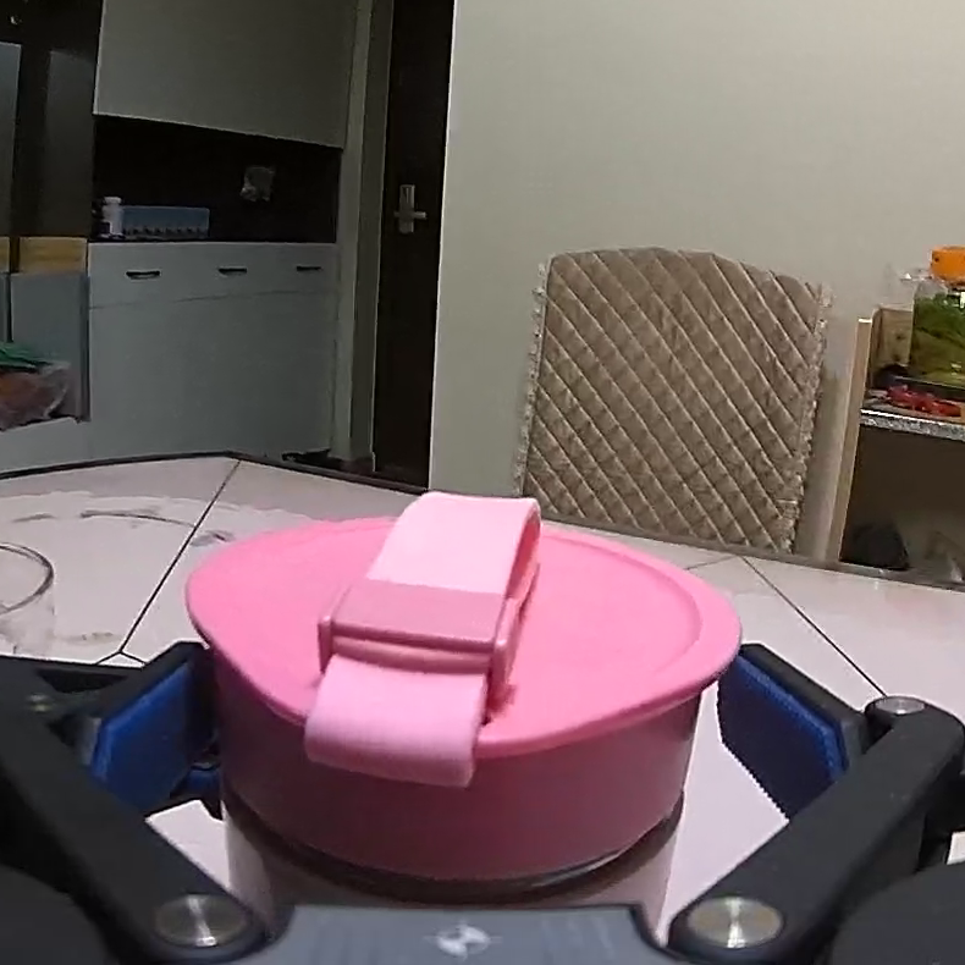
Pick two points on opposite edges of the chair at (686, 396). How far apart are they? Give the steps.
True size ≈ 40.0 cm
Endpoints: (532, 372), (816, 417)
Size in pixels = √((816 − 532)² + (417 − 372)²) = 288 px
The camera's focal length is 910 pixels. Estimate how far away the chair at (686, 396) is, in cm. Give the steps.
Distance = focal length × true size / size in pixels = 910 × 40.0 / 288 = 126.4 cm
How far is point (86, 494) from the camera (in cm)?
64.7
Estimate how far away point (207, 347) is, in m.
2.687
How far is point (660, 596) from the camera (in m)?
0.141
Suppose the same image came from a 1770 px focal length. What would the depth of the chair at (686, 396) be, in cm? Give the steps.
Distance = focal length × true size / size in pixels = 1770 × 40.0 / 288 = 245.8 cm
